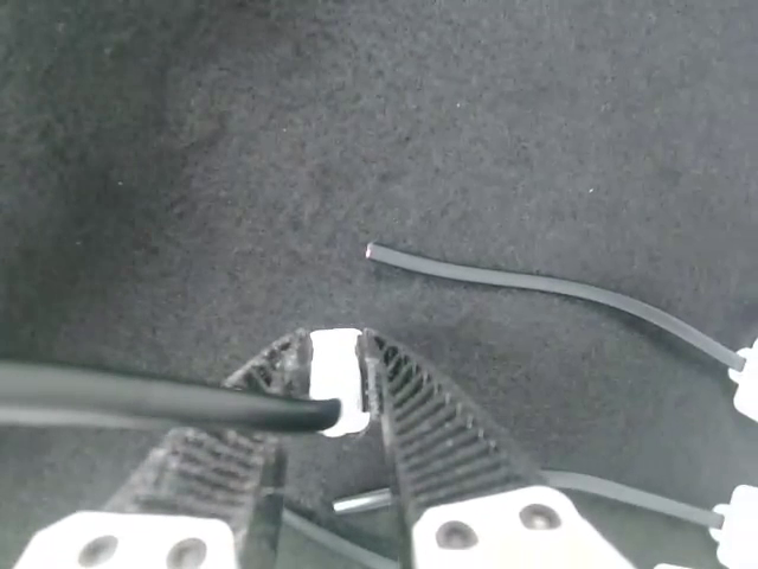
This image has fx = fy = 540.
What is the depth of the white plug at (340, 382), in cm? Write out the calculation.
Physical span ≈ 1.1 cm
Edges: (309, 385), (361, 380)
Apparent span = √((361 - 309)² + (385 - 380)²) = 52 px
Distance = focal length × physical span / apparent span = 540 × 1.1 / 52 = 11.4 cm
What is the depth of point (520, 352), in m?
0.170
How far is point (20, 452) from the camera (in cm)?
15.1
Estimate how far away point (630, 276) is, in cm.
17.5
